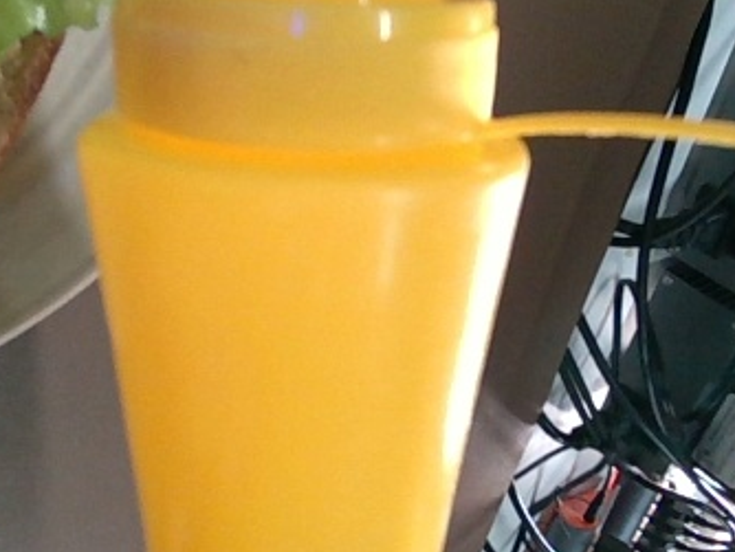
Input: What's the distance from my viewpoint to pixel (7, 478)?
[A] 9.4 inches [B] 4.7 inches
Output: A
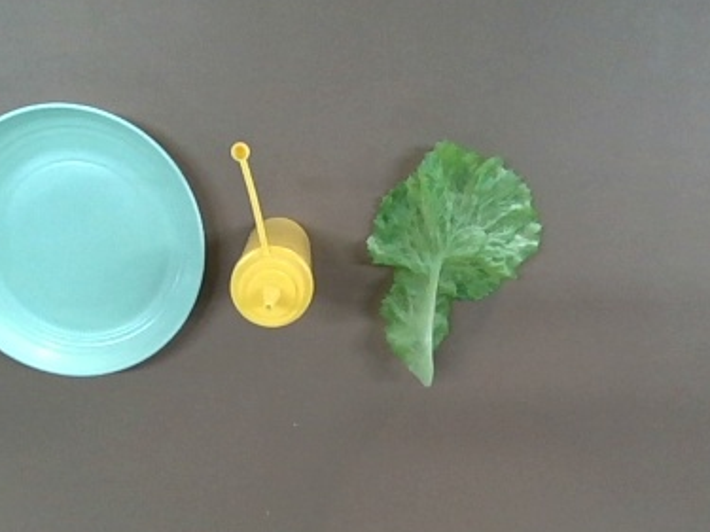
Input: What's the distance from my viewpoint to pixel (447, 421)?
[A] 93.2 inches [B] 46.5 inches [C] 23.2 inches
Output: C
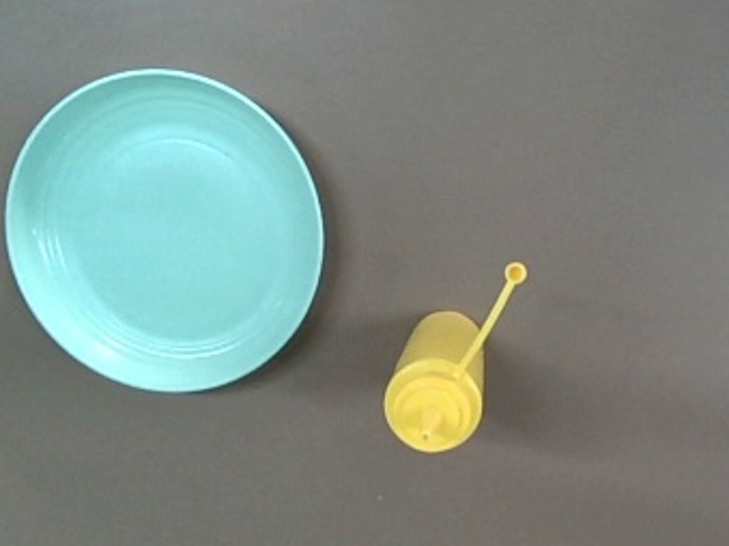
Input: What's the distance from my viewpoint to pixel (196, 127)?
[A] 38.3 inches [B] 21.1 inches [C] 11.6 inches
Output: B
